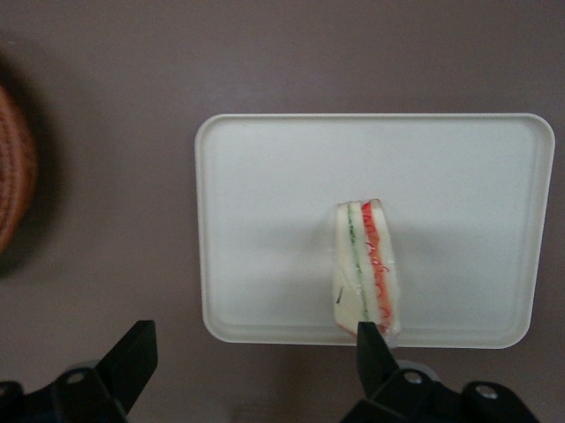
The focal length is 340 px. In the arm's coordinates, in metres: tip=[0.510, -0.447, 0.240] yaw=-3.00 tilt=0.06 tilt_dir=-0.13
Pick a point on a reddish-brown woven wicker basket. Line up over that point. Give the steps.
Reddish-brown woven wicker basket: at (14, 176)
Going straight down, the gripper lands at: (285, 231)
Error right in the picture ≈ -0.266 m
Error up in the picture ≈ 0.067 m
Picture right, in the arm's axes = (cos(yaw), sin(yaw)) = (cos(-3.00), sin(-3.00)) = (-0.990, -0.141)
Picture up, in the arm's axes = (-sin(yaw), cos(yaw)) = (0.141, -0.990)
Move = error right × picture right + error up × picture up = -0.266 × (-0.990, -0.141) + 0.067 × (0.141, -0.990) = (0.273, -0.029) m
Target = tip + move = (0.510, -0.447) + (0.273, -0.029) = (0.783, -0.476) m
Distance to move = √(0.273² + (-0.029)²) = 0.275 m
Already lined up (within 0.02 m)? 0.275 ≥ 0.02, so no
